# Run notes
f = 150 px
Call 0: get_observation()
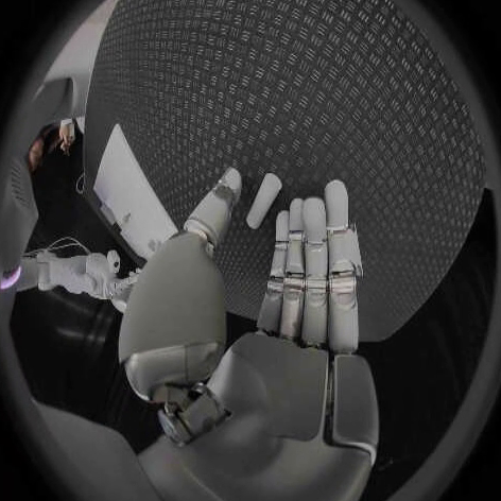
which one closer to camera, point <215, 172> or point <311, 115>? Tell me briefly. Point <311, 115>, I think.
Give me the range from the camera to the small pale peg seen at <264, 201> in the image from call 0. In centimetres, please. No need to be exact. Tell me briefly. It's 13 cm away.
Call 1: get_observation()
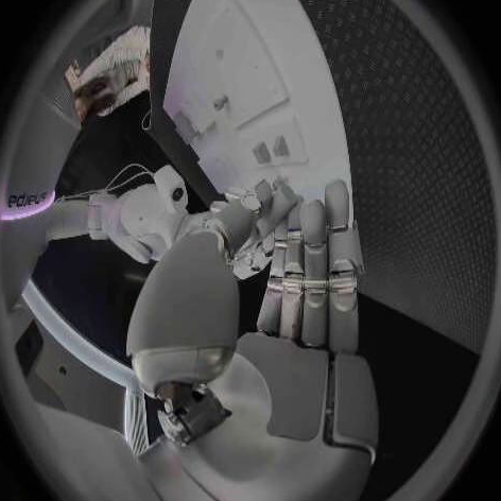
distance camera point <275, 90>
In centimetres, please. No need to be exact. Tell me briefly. Around 12 cm.
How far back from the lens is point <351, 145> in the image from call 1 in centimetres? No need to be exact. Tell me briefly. 12 cm or so.
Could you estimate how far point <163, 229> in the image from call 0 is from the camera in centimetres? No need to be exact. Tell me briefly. Around 26 cm.
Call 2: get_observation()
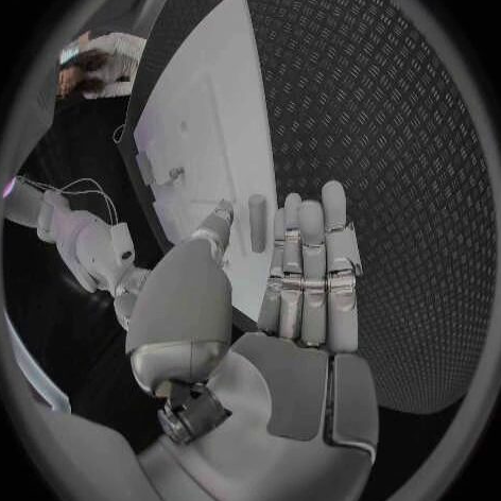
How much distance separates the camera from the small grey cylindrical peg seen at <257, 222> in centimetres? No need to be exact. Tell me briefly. Depth: 14 cm.
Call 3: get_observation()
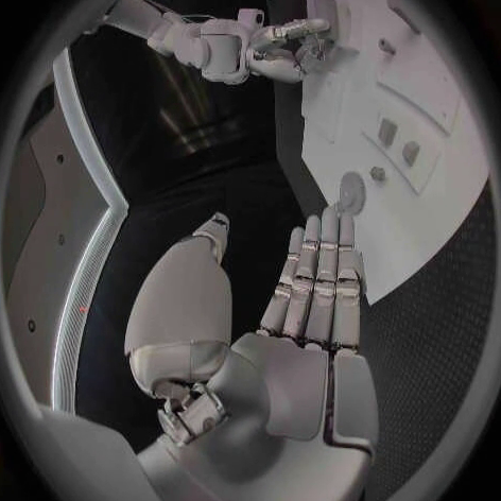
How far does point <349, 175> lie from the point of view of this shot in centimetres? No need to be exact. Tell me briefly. About 20 cm.
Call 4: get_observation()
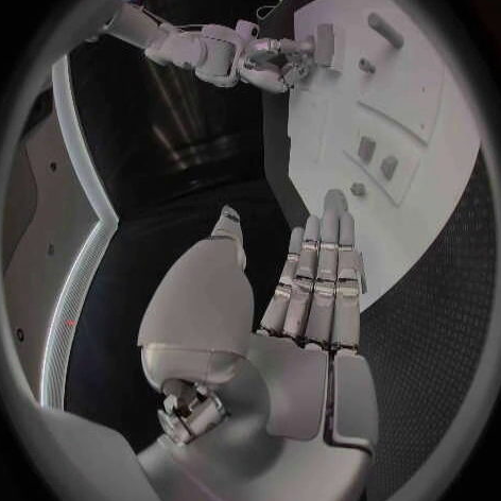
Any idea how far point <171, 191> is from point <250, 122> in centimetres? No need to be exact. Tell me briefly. approx 95 cm
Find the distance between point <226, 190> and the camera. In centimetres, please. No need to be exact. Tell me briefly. It's 140 cm away.
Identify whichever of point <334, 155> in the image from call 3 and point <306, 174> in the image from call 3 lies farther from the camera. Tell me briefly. Point <306, 174> in the image from call 3 is the more distant one.
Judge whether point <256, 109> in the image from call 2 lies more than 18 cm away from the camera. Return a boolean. false
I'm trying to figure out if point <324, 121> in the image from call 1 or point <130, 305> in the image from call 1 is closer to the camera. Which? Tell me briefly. point <324, 121> in the image from call 1
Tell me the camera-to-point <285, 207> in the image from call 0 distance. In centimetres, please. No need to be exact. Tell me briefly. The depth is 14 cm.
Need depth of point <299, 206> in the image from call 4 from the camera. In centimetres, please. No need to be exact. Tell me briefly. 40 cm or so.
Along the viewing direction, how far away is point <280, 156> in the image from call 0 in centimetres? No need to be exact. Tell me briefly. 11 cm from the camera.
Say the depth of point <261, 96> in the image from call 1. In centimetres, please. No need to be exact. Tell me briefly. I'd estimate 14 cm.
